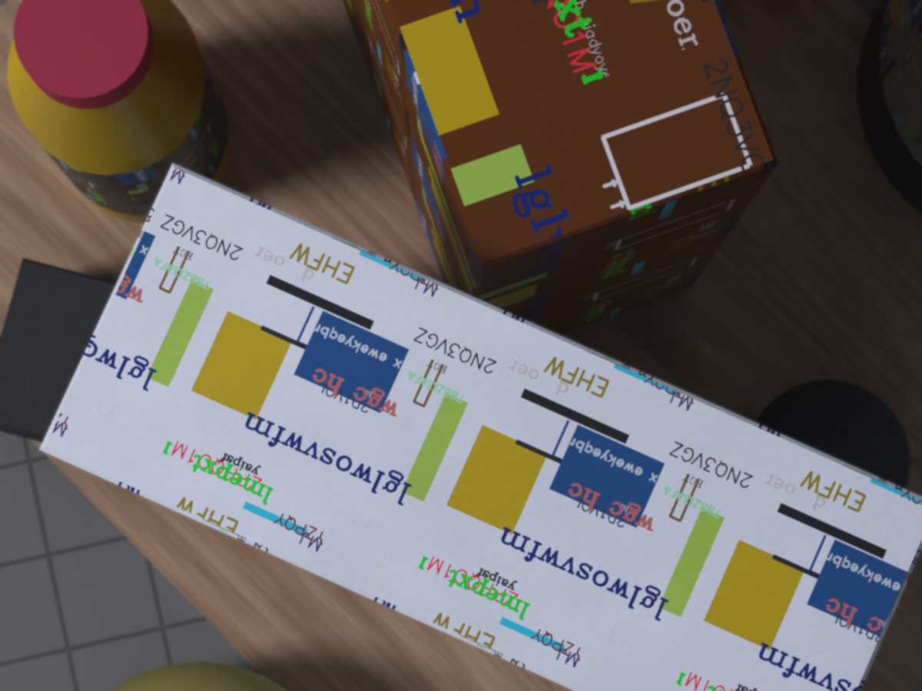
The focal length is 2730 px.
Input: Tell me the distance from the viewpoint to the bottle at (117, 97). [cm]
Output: around 61.9 centimetres
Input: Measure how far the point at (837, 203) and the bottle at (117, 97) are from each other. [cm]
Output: around 22.0 centimetres
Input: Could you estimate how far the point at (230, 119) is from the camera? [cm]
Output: around 74.5 centimetres
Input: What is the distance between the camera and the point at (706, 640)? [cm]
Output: around 50.6 centimetres
